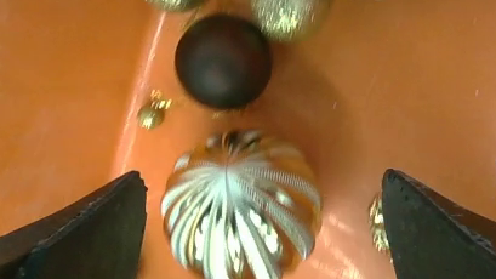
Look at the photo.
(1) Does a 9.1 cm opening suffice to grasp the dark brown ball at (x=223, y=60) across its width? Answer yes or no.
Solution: yes
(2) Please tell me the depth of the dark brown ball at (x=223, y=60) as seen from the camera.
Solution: 21.4 cm
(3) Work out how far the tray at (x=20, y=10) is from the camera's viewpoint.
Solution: 20.2 cm
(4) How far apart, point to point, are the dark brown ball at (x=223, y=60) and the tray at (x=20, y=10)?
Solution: 9.0 cm
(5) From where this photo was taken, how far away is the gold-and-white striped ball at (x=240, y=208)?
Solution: 19.6 cm
